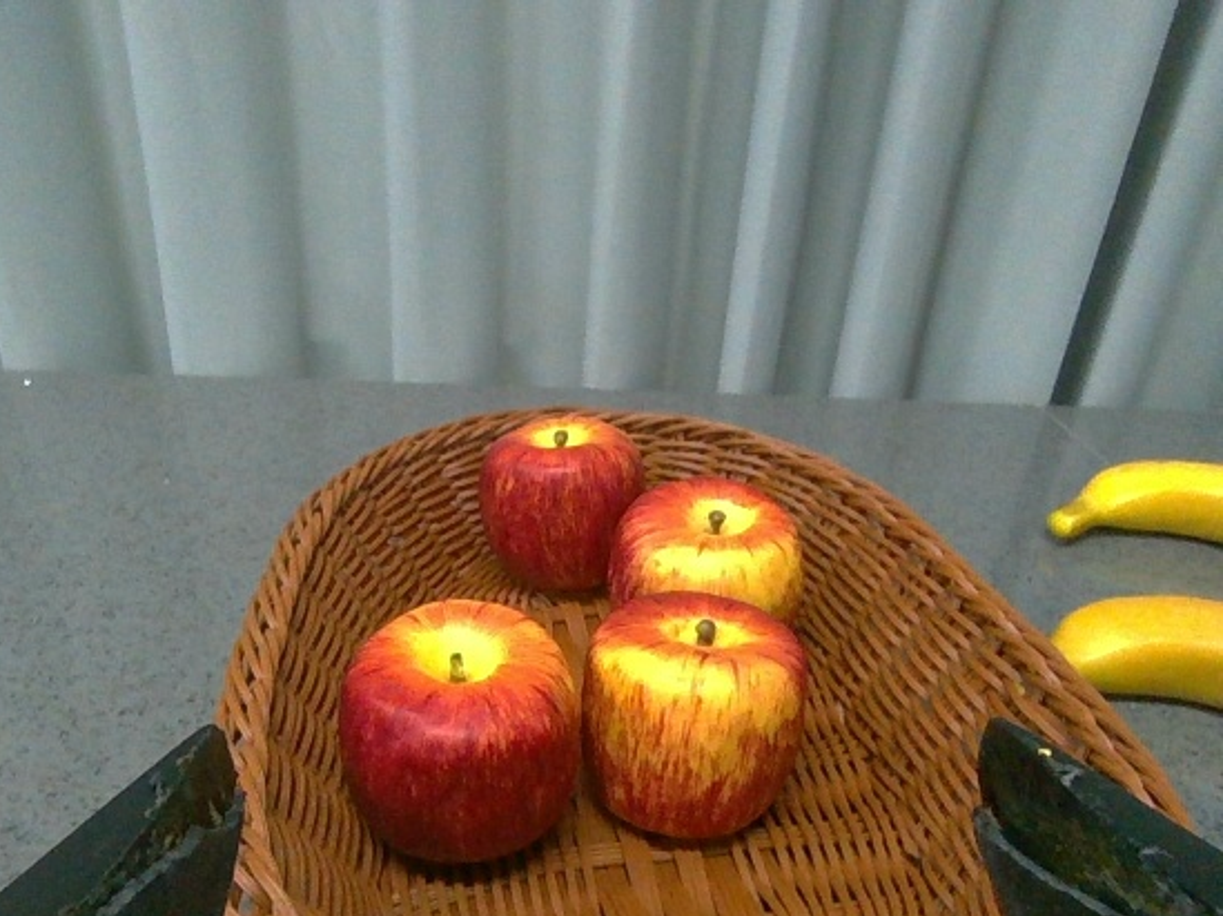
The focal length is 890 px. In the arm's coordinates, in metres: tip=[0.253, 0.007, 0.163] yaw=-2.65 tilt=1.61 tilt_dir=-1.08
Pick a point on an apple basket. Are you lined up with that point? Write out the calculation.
Apple basket: at (299, 649)
Going straight down, the gripper lands: below the picture
Offset right in the picture ~ -0.074 m
Offset up in the picture ~ 0.154 m
Picture right, in the arm's axes = (cos(yaw), sin(yaw)) = (cos(-2.65), sin(-2.65)) = (-0.882, -0.472)
Picture up, in the arm's axes = (-sin(yaw), cos(yaw)) = (0.472, -0.882)
Move = offset right * picture right + offset up * picture up = -0.074 * (-0.882, -0.472) + 0.154 * (0.472, -0.882) = (0.138, -0.101) m
Goal = tip + move = (0.253, 0.007) + (0.138, -0.101) = (0.391, -0.094) m
Distance to move = sqrt(0.138**2 + (-0.101)**2) = 0.171 m
Lined up (within 0.02 m)? 0.171 >= 0.02, so no
